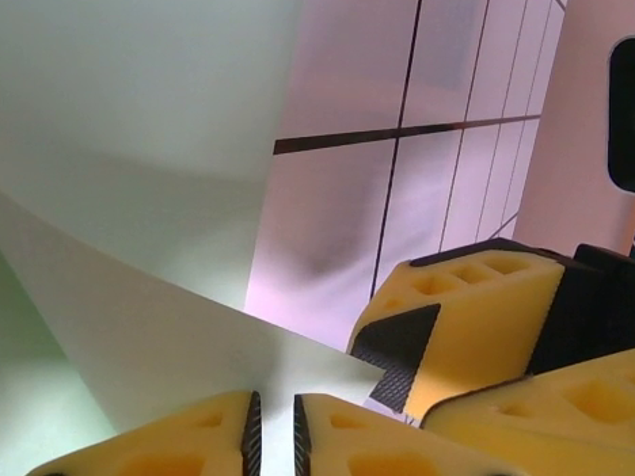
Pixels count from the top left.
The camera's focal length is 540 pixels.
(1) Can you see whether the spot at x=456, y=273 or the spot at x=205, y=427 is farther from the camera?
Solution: The spot at x=456, y=273.
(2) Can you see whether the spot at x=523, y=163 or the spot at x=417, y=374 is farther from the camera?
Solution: The spot at x=523, y=163.
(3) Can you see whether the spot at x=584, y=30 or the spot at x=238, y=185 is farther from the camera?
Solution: The spot at x=584, y=30.
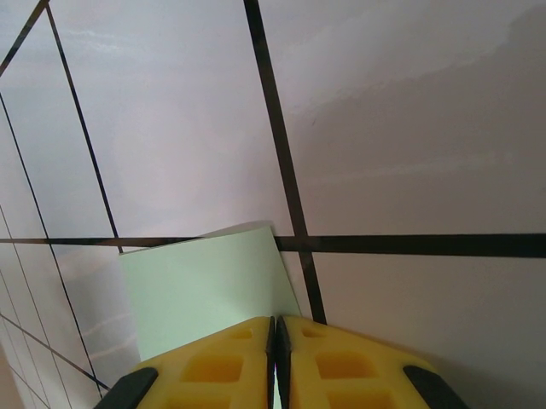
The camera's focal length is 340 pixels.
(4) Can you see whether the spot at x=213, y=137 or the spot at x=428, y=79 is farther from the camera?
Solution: The spot at x=213, y=137.
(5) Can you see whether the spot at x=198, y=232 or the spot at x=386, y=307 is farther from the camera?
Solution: The spot at x=198, y=232.
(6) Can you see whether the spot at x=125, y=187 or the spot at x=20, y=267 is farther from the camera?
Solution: The spot at x=20, y=267.
